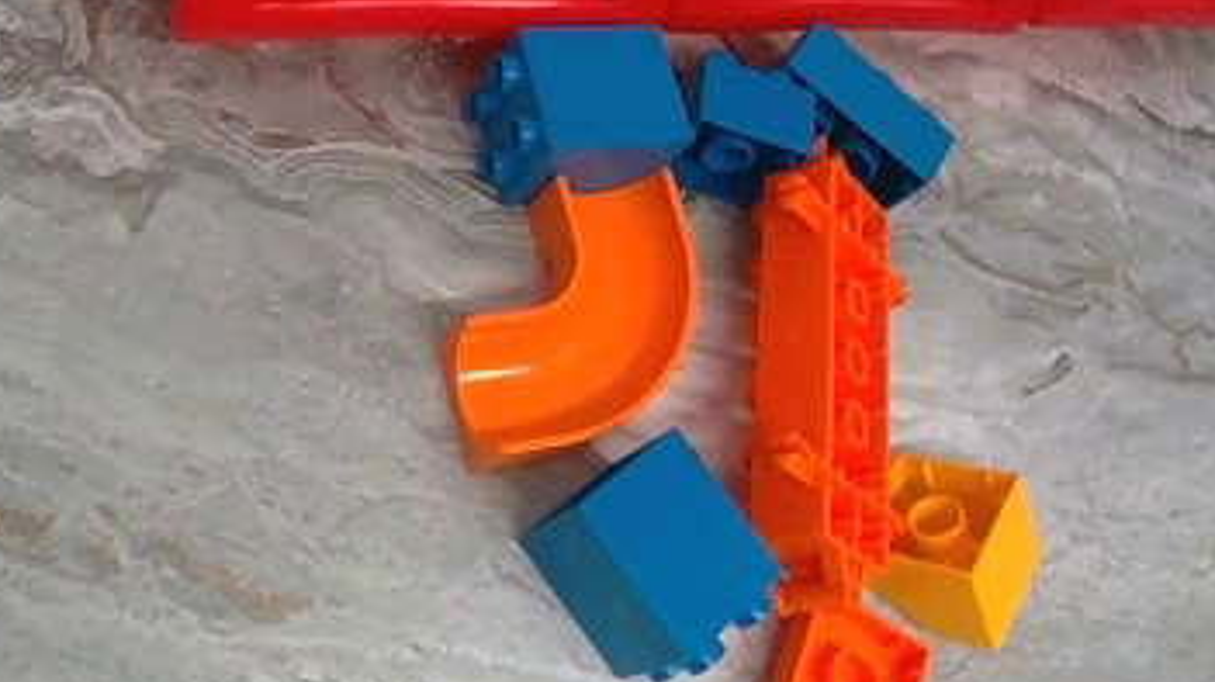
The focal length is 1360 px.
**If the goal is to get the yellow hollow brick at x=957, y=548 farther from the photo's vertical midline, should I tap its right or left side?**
left

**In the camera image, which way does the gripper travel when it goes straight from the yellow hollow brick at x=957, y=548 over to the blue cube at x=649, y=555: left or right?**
left

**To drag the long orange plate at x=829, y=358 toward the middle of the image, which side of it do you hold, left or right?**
left

